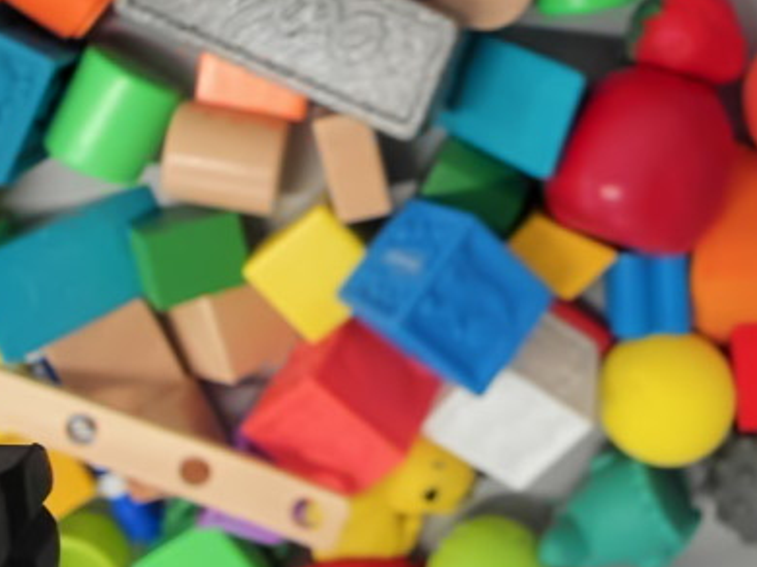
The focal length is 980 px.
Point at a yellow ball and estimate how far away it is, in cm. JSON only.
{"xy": [670, 393], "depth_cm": 42.4}
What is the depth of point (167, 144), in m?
0.397
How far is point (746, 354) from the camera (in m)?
0.438
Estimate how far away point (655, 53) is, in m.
0.400
